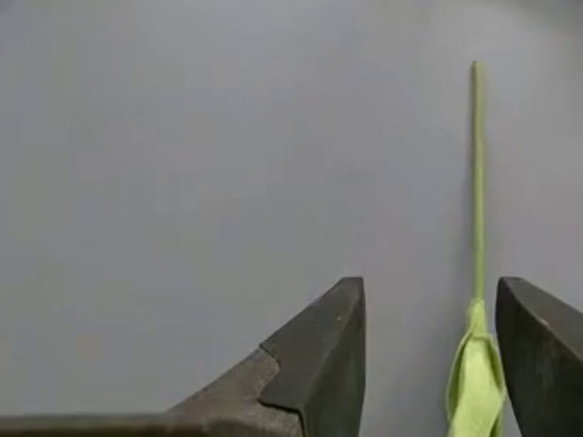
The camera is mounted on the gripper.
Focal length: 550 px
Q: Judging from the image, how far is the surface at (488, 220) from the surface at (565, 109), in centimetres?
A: 11.7 cm
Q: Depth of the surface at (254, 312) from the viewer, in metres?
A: 0.230 m
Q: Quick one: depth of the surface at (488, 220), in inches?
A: 10.4 in
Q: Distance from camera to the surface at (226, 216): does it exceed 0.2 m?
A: Yes
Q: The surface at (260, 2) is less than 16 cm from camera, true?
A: No
